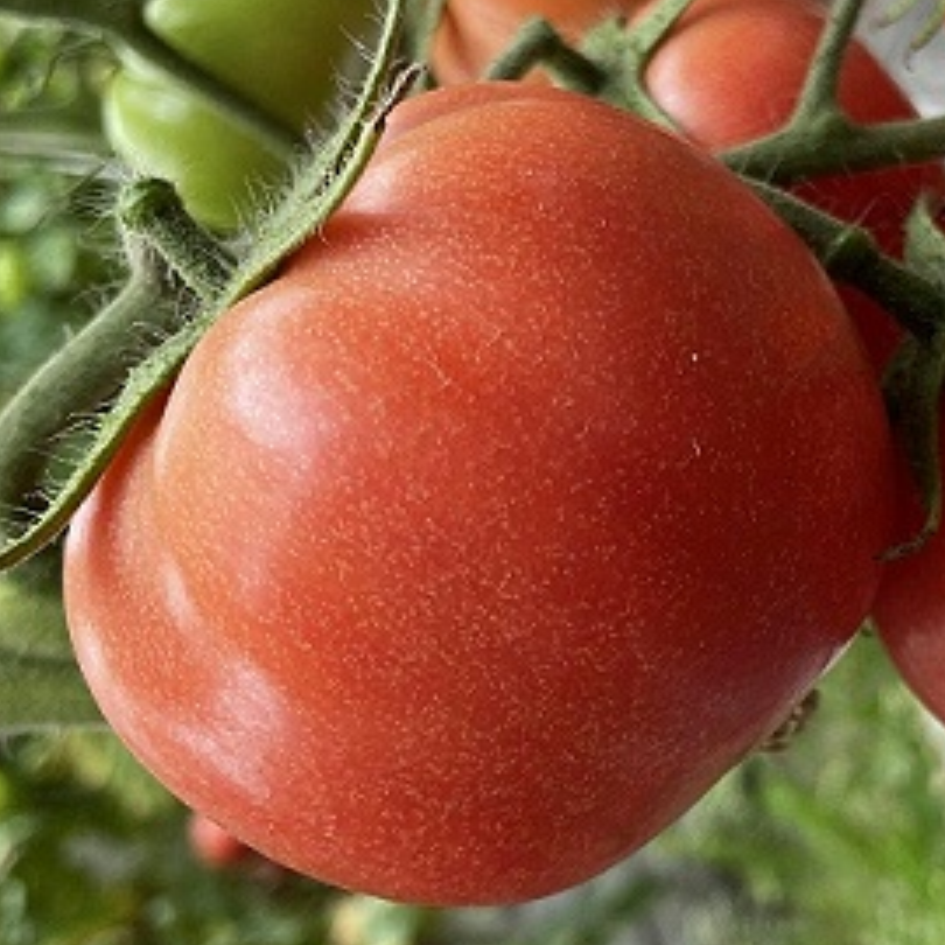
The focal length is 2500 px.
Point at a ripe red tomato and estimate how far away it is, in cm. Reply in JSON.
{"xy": [491, 512], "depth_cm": 22.5}
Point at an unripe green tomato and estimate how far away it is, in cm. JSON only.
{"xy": [246, 50], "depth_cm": 37.3}
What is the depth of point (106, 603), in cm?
23.4
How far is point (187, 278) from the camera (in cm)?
23.5
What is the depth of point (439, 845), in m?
0.23
